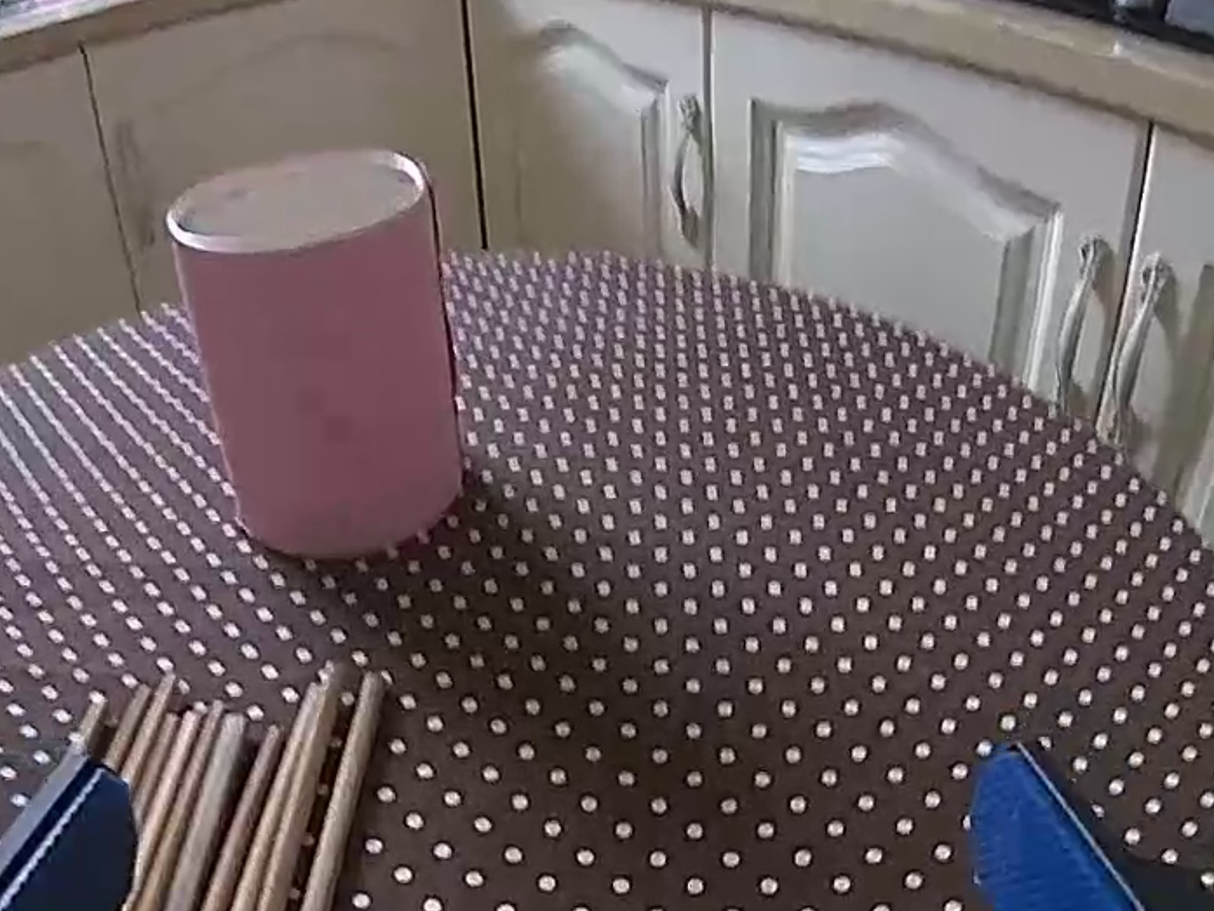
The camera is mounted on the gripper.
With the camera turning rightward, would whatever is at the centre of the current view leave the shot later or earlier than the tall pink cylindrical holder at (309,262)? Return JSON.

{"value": "later"}

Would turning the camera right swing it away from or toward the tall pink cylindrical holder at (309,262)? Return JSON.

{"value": "away from"}

